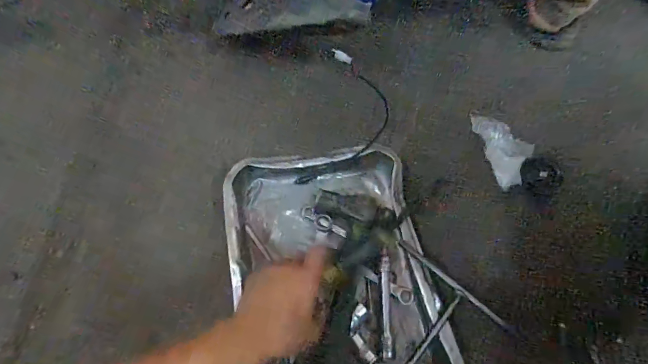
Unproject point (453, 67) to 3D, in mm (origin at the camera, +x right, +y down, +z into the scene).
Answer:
(223, -197, 641)

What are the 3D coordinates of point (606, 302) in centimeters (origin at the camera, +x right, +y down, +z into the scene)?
(28.0, 12.0, 36.9)

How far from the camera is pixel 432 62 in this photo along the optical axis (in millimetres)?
648

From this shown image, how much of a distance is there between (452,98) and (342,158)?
24.1 cm

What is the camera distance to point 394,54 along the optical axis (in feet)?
2.165

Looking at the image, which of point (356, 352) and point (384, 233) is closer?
point (356, 352)

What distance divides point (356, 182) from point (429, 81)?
24.2 cm

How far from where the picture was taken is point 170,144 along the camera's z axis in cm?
69.8

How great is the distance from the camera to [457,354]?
43.7cm

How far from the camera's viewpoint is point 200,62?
67.8 centimetres

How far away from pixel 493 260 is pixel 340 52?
41.6 cm

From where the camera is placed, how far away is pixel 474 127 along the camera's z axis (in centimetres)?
61.5

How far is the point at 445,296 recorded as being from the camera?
1.545 feet

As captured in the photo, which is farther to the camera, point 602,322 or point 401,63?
point 401,63

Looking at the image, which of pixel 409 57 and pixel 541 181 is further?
pixel 409 57

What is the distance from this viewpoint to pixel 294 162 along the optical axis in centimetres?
53.5

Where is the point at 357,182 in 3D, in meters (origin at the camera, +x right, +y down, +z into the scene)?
(0.051, 0.001, 0.561)

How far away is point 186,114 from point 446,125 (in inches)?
18.58

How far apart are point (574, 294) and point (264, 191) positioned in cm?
39.6

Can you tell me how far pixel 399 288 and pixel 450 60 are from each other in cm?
39.7

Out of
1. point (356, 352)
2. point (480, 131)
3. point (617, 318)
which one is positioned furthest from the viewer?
point (480, 131)

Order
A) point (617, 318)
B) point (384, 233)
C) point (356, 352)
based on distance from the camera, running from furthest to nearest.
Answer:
point (384, 233)
point (356, 352)
point (617, 318)

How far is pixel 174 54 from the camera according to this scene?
668 millimetres
